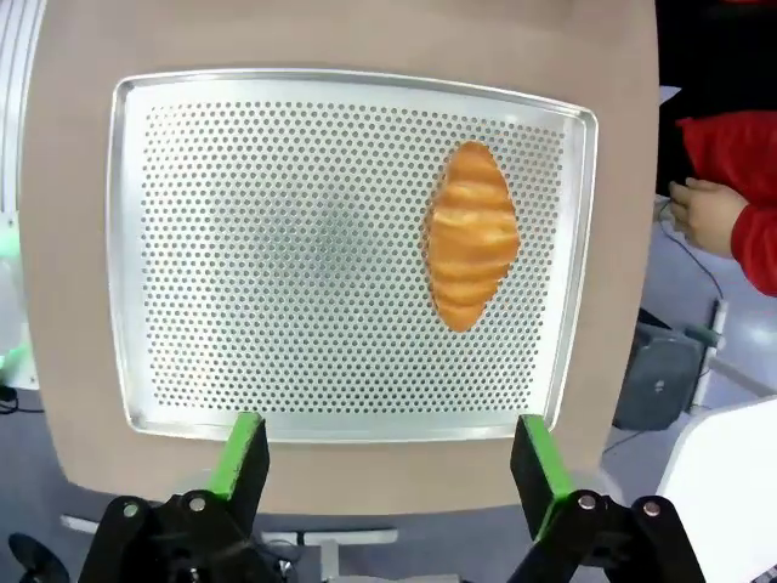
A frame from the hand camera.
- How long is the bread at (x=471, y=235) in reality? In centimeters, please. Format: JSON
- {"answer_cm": 12.8}
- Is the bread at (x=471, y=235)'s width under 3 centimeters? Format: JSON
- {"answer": false}
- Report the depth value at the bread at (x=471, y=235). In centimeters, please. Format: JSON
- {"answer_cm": 30.7}
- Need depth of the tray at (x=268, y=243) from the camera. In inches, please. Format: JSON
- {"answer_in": 13.1}
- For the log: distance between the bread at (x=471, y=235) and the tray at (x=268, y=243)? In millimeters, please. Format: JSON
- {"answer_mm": 155}
